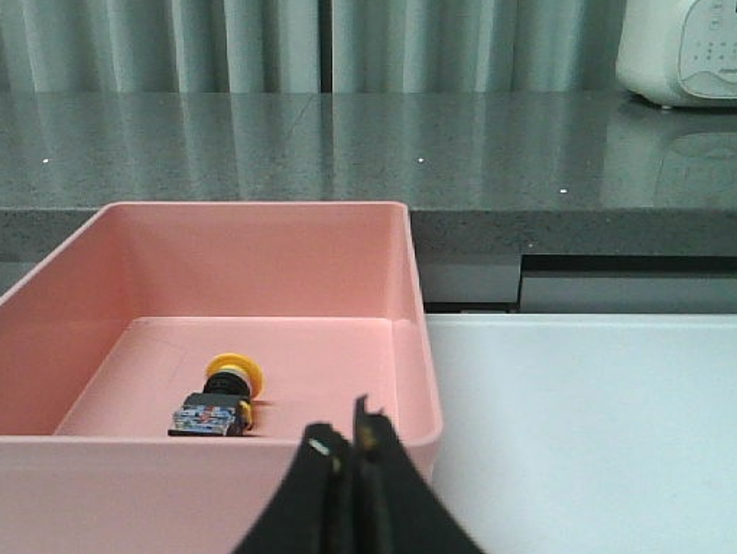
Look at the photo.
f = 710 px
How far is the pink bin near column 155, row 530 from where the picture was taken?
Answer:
About 0.297 m
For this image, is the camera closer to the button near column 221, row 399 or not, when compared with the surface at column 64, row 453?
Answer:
No
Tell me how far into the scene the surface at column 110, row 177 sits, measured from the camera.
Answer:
About 0.648 m
